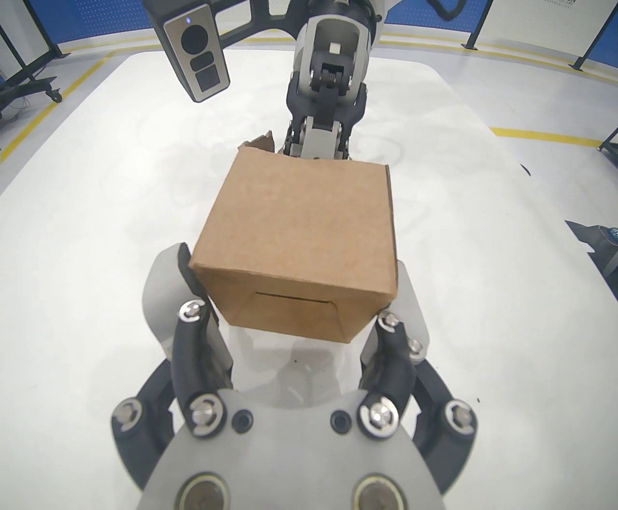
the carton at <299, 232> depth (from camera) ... 9.5 cm
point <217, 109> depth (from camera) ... 30.3 cm
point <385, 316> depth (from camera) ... 8.7 cm
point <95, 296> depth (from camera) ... 16.0 cm
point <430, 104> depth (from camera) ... 34.2 cm
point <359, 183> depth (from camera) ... 11.6 cm
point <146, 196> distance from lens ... 21.4 cm
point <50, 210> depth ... 20.2 cm
